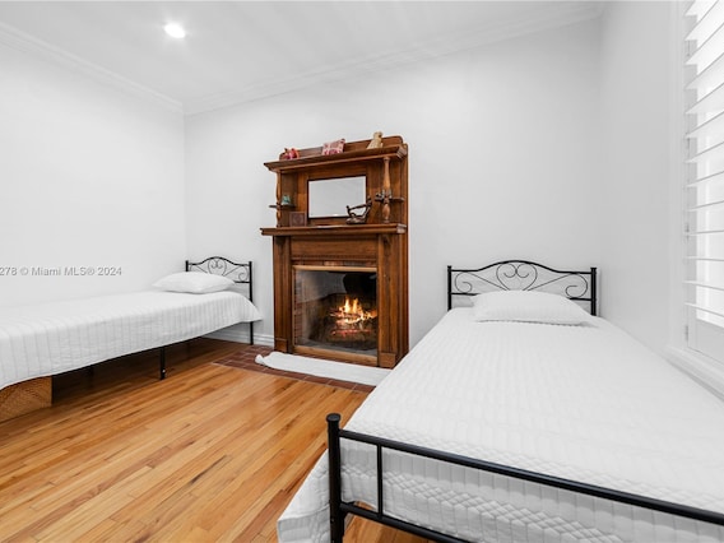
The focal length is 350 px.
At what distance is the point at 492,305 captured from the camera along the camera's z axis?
2.18 metres

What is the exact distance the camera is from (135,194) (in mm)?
3638

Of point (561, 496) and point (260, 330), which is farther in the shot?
point (260, 330)

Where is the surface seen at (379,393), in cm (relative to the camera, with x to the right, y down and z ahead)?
(6, 40, 112)

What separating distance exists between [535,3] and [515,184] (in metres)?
1.22

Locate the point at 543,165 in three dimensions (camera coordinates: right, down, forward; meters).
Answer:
(1.38, -0.81, 2.61)

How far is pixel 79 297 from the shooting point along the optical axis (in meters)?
3.19

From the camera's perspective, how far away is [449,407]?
0.99 metres

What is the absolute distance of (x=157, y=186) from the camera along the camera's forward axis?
12.6ft

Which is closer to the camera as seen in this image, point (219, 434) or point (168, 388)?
point (219, 434)

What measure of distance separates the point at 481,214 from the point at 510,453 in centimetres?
228

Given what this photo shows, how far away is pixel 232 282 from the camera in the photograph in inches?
145

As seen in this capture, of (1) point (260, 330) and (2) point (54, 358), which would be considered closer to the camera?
(2) point (54, 358)

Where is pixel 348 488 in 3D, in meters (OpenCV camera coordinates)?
(-0.04, 0.60, 0.96)

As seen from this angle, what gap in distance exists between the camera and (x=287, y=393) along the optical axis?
8.18ft

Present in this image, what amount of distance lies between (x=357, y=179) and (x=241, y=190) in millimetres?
1439

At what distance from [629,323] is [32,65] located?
4.73m

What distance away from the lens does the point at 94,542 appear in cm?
123

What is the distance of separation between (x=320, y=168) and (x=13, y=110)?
8.04 feet

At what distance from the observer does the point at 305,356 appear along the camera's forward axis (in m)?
3.27

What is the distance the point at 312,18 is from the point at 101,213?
8.65 feet

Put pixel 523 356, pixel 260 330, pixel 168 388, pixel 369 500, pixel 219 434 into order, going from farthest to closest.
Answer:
pixel 260 330
pixel 168 388
pixel 219 434
pixel 523 356
pixel 369 500

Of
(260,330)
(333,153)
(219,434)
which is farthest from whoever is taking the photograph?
(260,330)
